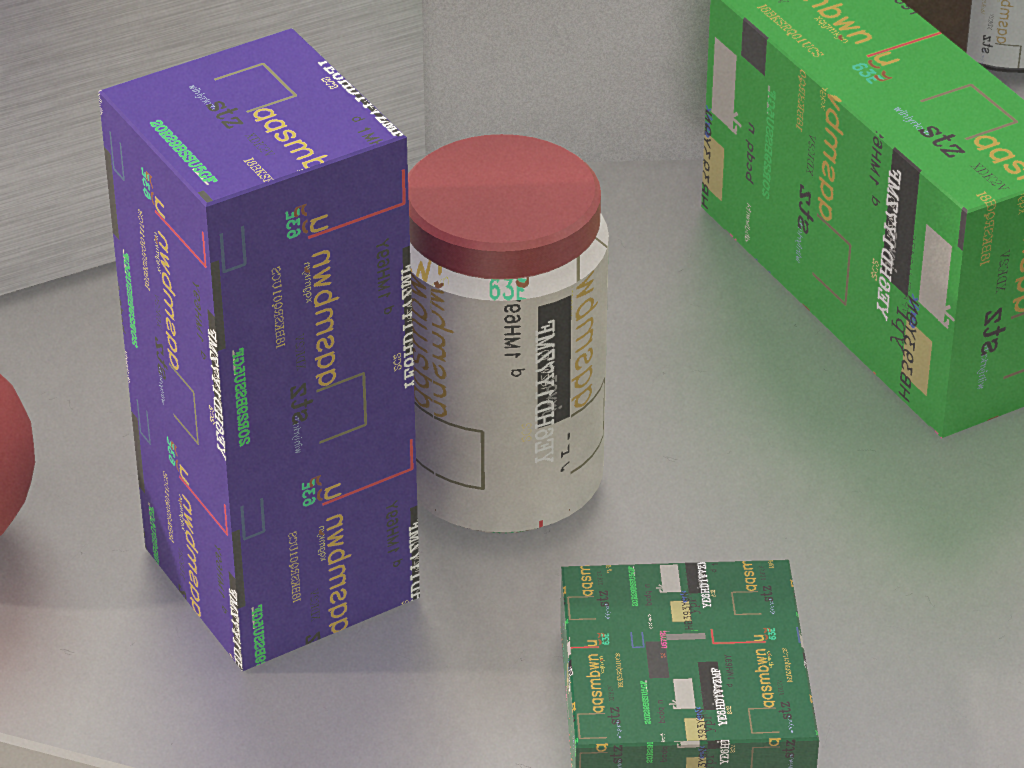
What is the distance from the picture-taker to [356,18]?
1.192 m

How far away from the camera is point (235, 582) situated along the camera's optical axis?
1003 millimetres

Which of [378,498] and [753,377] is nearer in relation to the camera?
[378,498]

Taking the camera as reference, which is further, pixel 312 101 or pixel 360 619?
pixel 360 619

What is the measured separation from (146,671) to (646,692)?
17.2 centimetres

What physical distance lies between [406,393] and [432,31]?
0.263 meters

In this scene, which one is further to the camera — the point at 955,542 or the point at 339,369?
the point at 955,542

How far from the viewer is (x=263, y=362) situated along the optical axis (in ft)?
3.135

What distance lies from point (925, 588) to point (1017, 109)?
0.180 meters

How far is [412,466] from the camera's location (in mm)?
1018

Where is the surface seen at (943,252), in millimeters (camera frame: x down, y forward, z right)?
(-46, 1080, 151)

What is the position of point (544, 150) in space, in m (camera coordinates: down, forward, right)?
(-0.079, 1.043, 0.011)

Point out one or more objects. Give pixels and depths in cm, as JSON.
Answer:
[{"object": "box", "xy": [686, 666], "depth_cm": 98.9}]

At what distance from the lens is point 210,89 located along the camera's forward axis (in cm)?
95.6

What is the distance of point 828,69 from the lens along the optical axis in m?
1.127

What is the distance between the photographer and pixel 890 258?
1.114 metres

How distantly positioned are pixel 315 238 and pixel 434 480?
0.515 ft

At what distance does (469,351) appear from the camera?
1026 millimetres
